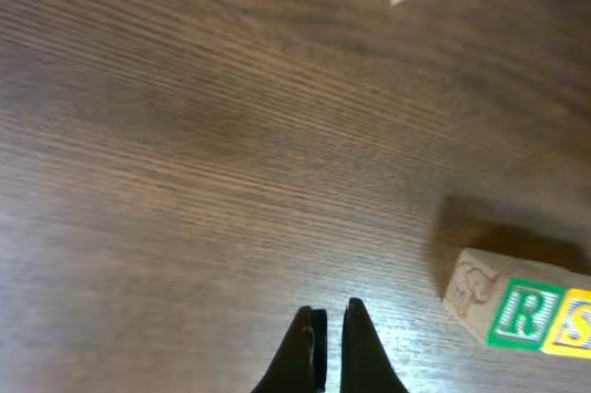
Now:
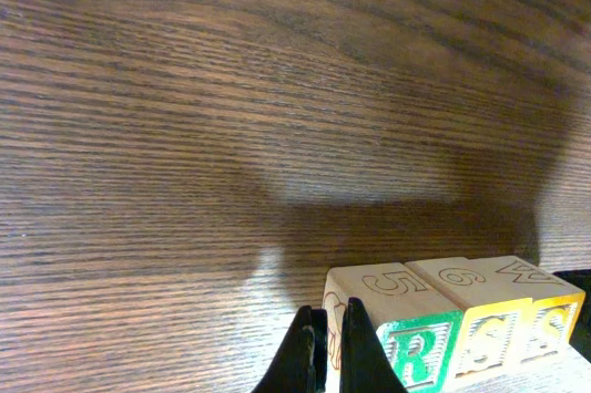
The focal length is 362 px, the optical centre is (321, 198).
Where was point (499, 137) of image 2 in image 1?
out of view
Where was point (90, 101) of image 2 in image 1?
[358, 109]
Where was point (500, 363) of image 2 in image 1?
[588, 347]
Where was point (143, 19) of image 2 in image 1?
[397, 68]
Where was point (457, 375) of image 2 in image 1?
[554, 343]
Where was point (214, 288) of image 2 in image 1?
[387, 243]
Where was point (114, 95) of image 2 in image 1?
[371, 108]
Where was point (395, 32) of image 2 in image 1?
[538, 95]
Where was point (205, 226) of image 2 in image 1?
[394, 199]
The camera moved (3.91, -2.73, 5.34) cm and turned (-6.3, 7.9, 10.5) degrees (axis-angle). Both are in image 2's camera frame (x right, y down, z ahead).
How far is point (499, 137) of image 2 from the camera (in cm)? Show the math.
Same point in image 1: out of view, so can't triangulate
Depth by eye: about 13.2 cm
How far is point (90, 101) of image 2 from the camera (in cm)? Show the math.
Same point in image 1: (358, 109)
Lens distortion: small
Corrected for the turn = (358, 109) rotated by (6.3, -7.9, -10.5) degrees = (287, 65)
Disparity in x = 287 - 90 = 197 px
Pixels from centre = 287 - 321 = -34 px
Depth = (focal length * move right - pixels from centre * move ahead) / disparity = (362 * 3.91 - (-34) * 5.34) / 197 = (1415.42 - (-181.56)) / 197 = 1596.98 / 197 = 8.1 cm
